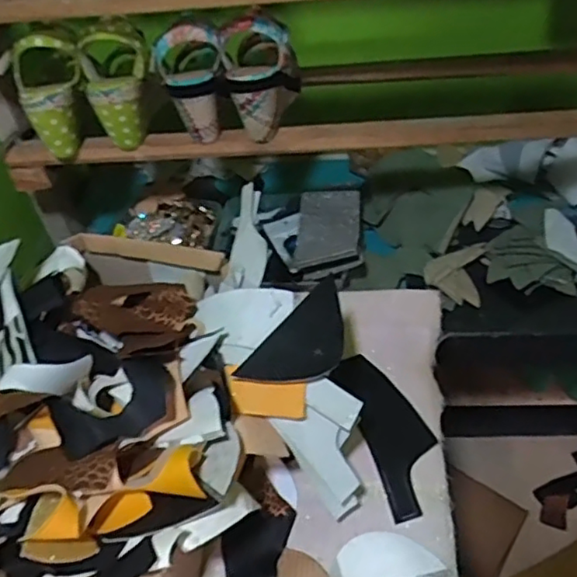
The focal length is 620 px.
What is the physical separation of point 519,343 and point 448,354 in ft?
0.325

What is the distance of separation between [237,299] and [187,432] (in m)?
0.134

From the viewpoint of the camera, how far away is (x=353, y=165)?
1112 millimetres

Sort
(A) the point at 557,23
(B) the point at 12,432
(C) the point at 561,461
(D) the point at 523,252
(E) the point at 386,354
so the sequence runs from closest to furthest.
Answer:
(B) the point at 12,432 < (E) the point at 386,354 < (D) the point at 523,252 < (A) the point at 557,23 < (C) the point at 561,461

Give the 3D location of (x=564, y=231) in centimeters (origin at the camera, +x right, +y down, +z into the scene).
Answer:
(41.7, -8.7, 93.4)

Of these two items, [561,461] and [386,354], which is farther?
[561,461]

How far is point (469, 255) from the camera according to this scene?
918 mm

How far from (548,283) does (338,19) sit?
542mm

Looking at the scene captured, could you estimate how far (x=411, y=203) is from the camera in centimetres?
98.4

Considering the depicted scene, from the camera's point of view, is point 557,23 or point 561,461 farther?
point 561,461

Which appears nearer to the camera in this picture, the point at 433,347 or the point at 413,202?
the point at 433,347

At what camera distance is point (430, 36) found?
3.413ft

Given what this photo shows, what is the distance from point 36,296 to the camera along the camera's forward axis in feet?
1.971

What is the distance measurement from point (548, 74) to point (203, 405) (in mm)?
721

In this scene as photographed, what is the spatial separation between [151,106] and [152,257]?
0.920 ft

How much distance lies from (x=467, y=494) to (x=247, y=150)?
85.4 cm

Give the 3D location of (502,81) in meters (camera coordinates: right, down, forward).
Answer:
(0.316, -0.305, 0.916)

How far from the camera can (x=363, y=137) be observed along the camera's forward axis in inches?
30.45

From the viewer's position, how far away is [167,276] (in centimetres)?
68.7

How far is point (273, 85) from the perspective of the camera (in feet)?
2.522

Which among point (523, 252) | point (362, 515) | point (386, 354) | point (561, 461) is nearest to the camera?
point (362, 515)

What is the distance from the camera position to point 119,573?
17.59 inches

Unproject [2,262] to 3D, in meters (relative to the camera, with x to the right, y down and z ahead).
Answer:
(-0.289, -0.027, 0.627)
